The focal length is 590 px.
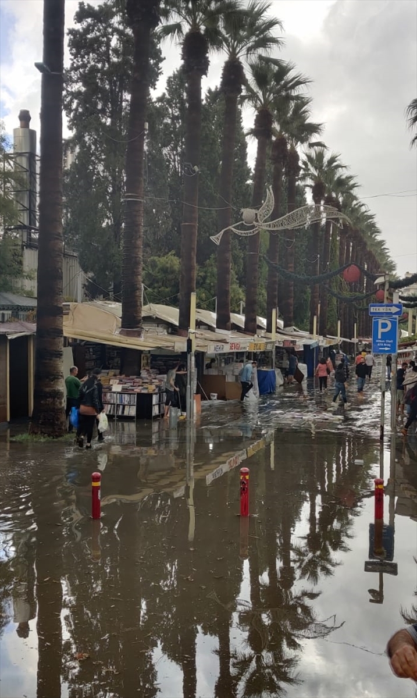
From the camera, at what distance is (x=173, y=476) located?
10.9 meters

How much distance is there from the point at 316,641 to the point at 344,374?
17954 millimetres

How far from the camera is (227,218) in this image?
2719 cm

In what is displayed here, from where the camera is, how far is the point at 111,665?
15.4ft

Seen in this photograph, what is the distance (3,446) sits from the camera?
13.5 metres

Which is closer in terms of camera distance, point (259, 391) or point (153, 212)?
point (259, 391)

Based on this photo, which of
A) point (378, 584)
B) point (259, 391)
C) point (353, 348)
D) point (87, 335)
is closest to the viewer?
point (378, 584)

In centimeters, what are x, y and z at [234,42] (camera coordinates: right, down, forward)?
(117, -1364, 2619)

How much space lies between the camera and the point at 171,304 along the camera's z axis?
3894cm

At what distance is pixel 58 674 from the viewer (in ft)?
15.0

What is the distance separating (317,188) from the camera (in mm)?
46094

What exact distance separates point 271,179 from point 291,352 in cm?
2434

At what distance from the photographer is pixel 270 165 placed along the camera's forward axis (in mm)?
51312

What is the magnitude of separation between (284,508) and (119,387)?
9.93 metres

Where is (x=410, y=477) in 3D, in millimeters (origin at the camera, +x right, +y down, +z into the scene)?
(3878, 2475, 11297)

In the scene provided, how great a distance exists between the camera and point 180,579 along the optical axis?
6.41 m

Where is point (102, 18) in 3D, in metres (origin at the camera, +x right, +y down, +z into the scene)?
(-6.62, -20.65, 36.78)

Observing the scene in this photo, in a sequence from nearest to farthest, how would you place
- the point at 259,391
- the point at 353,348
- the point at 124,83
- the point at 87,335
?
the point at 87,335 < the point at 259,391 < the point at 124,83 < the point at 353,348

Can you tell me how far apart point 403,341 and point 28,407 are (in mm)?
19669

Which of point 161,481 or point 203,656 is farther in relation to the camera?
point 161,481

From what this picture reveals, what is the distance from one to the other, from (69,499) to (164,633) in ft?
14.4

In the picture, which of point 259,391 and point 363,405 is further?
point 259,391

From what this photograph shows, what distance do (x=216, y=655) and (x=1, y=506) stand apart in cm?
510
